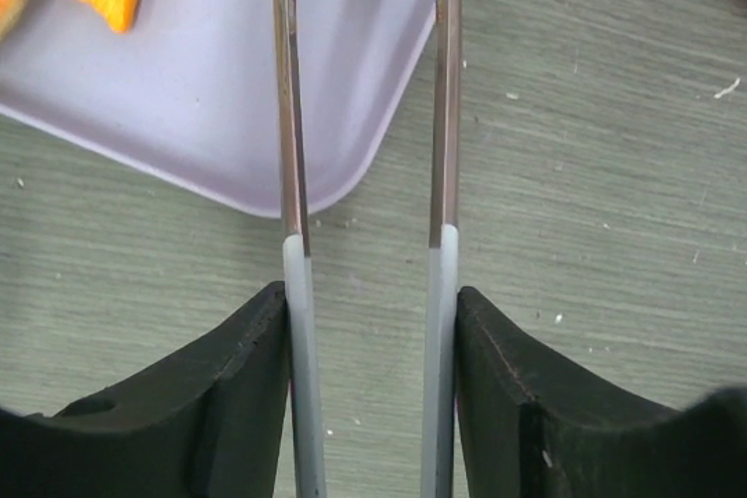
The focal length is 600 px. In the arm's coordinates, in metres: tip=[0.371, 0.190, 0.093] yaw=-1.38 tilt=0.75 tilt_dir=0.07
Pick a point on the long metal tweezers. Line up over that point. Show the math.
Long metal tweezers: at (443, 401)
Where the gripper would land: (348, 247)
Offset right in the image ≈ 0.015 m
Offset up in the image ≈ -0.021 m
Image right, in the arm's axes = (cos(yaw), sin(yaw)) = (cos(-1.38), sin(-1.38)) = (0.190, -0.982)
Image up, in the arm's axes = (-sin(yaw), cos(yaw)) = (0.982, 0.190)
Move = offset right × image right + offset up × image up = 0.015 × (0.190, -0.982) + (-0.021) × (0.982, 0.190) = (-0.018, -0.019) m
Target = tip + move = (0.371, 0.190) + (-0.018, -0.019) = (0.353, 0.171) m
Distance to move = √((-0.018)² + (-0.019)²) = 0.026 m
Already lined up (within 0.02 m)? 0.026 ≥ 0.02, so no
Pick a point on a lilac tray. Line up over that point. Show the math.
Lilac tray: at (158, 97)
Where the gripper would land: (348, 247)
Offset right in the image ≈ -0.066 m
Offset up in the image ≈ 0.054 m
Image right, in the arm's axes = (cos(yaw), sin(yaw)) = (cos(-1.38), sin(-1.38)) = (0.190, -0.982)
Image up, in the arm's axes = (-sin(yaw), cos(yaw)) = (0.982, 0.190)
Move = offset right × image right + offset up × image up = -0.066 × (0.190, -0.982) + 0.054 × (0.982, 0.190) = (0.040, 0.075) m
Target = tip + move = (0.371, 0.190) + (0.040, 0.075) = (0.411, 0.265) m
Distance to move = √(0.040² + 0.075²) = 0.085 m
Already lined up (within 0.02 m)? 0.085 ≥ 0.02, so no
